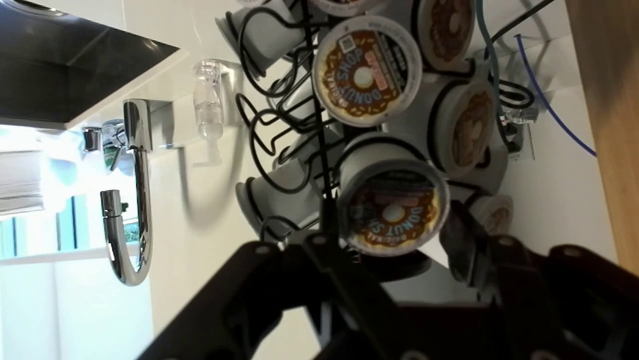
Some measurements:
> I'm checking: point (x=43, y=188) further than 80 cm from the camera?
Yes.
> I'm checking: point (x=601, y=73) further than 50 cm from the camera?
No.
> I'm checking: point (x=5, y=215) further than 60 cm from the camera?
Yes.
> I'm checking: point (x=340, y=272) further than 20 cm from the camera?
No.
